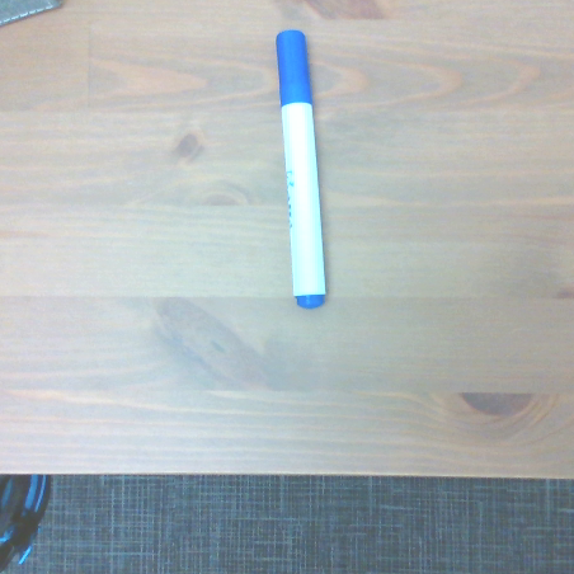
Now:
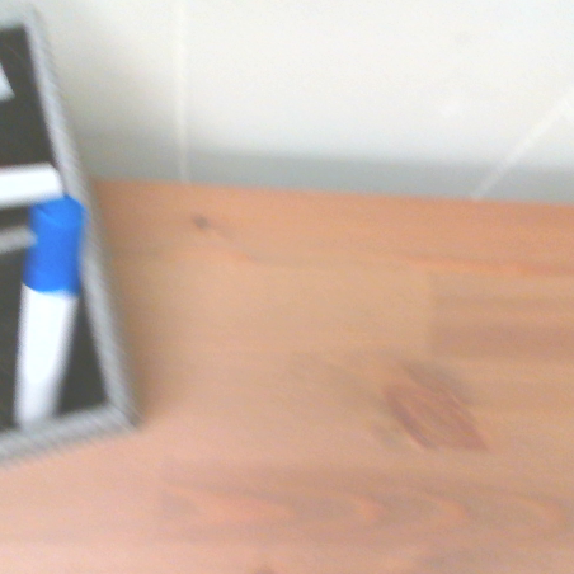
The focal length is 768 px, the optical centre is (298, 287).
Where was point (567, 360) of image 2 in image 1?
out of view
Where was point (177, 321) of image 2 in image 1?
out of view
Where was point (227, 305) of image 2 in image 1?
out of view
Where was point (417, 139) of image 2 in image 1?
out of view
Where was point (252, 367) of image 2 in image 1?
out of view
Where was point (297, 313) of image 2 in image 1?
out of view
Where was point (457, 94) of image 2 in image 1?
out of view
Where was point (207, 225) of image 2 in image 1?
out of view
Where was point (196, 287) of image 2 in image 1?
out of view
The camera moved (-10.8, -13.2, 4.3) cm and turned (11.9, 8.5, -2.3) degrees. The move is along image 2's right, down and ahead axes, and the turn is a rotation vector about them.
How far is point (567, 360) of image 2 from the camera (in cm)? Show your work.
Same point in image 1: out of view, so can't triangulate
Estimated depth ~ 37.9 cm
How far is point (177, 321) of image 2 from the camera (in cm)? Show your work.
Same point in image 1: out of view, so can't triangulate
Estimated depth ~ 36.0 cm
